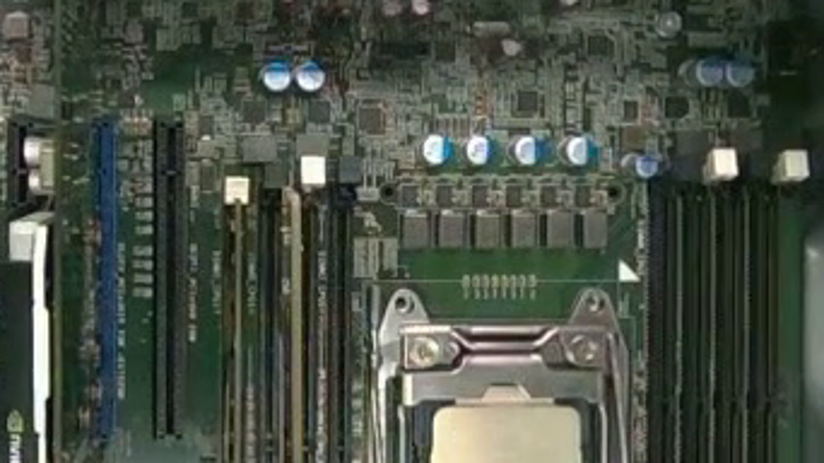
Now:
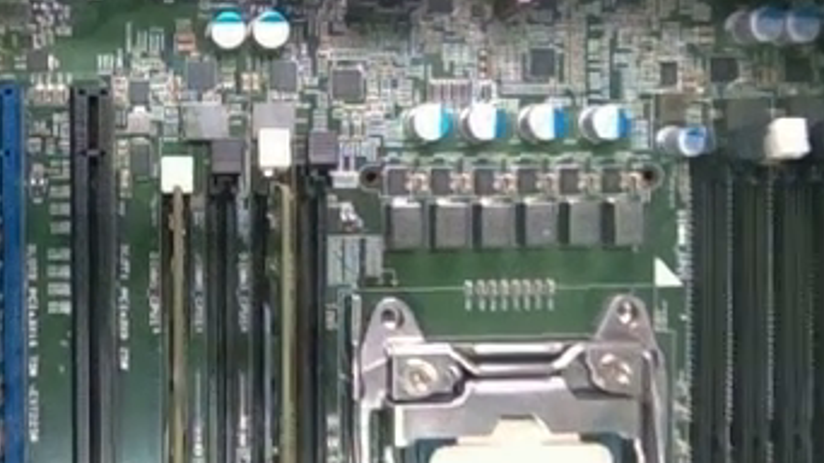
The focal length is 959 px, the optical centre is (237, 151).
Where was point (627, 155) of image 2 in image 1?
[596, 176]
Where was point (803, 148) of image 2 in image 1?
[733, 172]
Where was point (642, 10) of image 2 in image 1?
[609, 59]
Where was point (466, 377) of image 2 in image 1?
[463, 352]
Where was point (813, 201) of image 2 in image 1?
[749, 214]
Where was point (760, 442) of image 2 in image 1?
[703, 408]
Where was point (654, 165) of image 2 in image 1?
[617, 184]
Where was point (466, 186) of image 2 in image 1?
[464, 200]
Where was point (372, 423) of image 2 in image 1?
[387, 387]
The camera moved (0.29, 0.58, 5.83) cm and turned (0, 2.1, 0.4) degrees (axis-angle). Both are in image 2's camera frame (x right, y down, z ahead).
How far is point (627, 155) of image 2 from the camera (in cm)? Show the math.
Same point in image 1: (596, 176)
Lens distortion: small
With the camera's turn undone = (596, 176) rotated by (0, -2.1, -0.4) degrees = (557, 173)
Shift in x = 557 - 627 = -70 px
Pixels from centre = 557 - 237 = 320 px
Depth = (focal length × move right - pixels from centre × move ahead) / shift = (959 × 0.29 - 320 × 5.83) / (-70) = (278.11 - 1865.6) / (-70) = -1587.49 / (-70) = 22.7 cm
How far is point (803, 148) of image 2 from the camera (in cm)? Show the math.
Same point in image 1: (733, 172)
Lens distortion: small
With the camera's turn undone = (733, 172) rotated by (0, -2.1, -0.4) degrees = (689, 168)
Shift in x = 689 - 803 = -114 px
Pixels from centre = 689 - 237 = 452 px
Depth = (focal length × move right - pixels from centre × move ahead) / shift = (959 × 0.29 - 452 × 5.83) / (-114) = (278.11 - 2635.16) / (-114) = -2357.05 / (-114) = 20.7 cm
